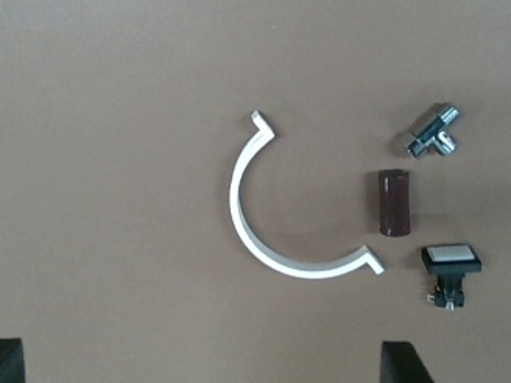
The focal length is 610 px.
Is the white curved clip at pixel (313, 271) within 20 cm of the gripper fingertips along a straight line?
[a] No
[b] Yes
[a] No
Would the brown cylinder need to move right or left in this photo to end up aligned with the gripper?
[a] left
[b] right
[a] left
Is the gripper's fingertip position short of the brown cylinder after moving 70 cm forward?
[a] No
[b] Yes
[a] No
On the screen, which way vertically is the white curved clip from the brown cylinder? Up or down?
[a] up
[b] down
[b] down
